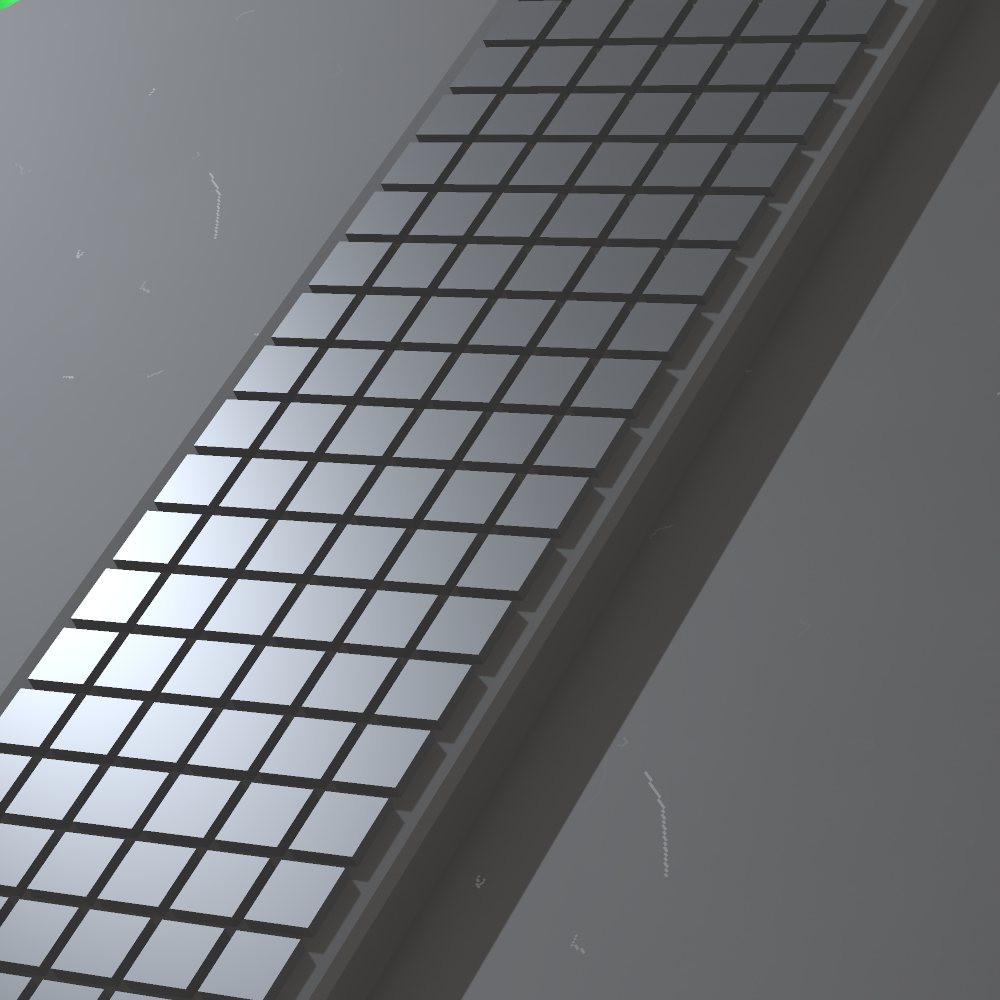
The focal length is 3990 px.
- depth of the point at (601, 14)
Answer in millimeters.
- That's 1002mm.
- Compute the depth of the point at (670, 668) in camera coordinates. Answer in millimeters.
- About 831mm from the camera.
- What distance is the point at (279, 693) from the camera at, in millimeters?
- Approximately 845mm.
